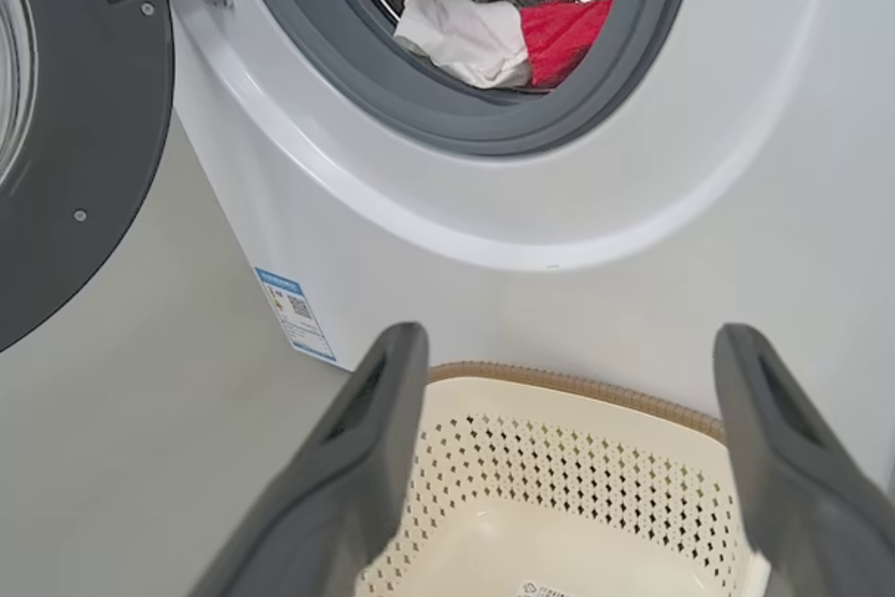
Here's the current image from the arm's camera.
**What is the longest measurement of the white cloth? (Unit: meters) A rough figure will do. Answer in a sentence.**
Tip to tip, the white cloth measures about 0.10 m.

